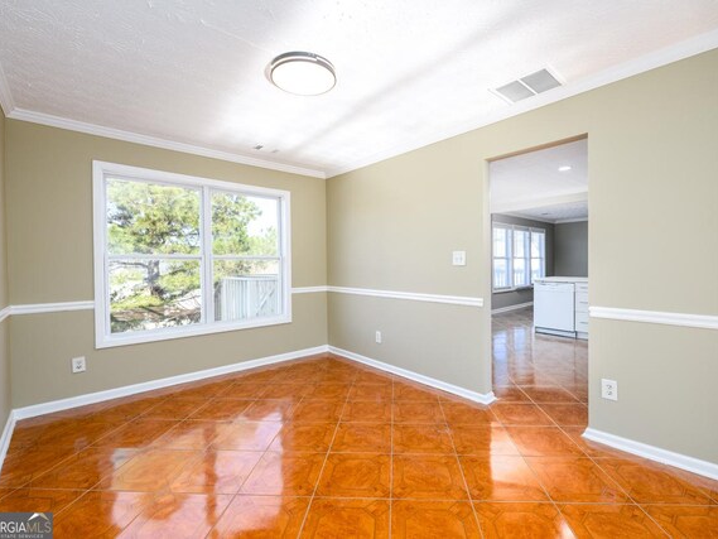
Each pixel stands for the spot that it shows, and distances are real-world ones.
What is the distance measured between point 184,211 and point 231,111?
134 cm

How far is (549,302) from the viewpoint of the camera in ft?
17.8

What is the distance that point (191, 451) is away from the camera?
2.27 m

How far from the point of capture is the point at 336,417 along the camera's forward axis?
2.71 meters

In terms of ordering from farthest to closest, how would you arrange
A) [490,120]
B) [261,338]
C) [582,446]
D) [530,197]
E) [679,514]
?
[530,197] → [261,338] → [490,120] → [582,446] → [679,514]

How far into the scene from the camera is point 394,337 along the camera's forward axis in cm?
372

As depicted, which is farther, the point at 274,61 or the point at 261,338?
the point at 261,338

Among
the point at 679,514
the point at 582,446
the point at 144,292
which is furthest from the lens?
the point at 144,292

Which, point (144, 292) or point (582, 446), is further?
point (144, 292)

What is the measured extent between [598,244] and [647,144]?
2.10ft

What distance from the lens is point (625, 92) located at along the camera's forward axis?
206 centimetres

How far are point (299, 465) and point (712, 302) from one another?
2.50m

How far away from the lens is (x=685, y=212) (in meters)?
1.85

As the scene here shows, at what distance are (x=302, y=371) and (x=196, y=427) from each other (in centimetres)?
136

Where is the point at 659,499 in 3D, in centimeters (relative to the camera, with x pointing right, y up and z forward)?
(151, -115, 165)

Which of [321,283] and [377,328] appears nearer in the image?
[377,328]

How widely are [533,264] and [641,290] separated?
7435 millimetres

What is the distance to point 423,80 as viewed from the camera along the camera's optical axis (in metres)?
2.25

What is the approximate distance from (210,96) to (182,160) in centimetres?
124

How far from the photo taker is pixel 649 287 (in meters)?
1.99

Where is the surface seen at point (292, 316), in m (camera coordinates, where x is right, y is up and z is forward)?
(-0.82, -0.58, 4.33)

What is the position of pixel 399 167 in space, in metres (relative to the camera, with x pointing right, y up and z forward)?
(0.43, 1.07, 3.58)

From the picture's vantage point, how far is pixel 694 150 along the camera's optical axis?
1.82 meters
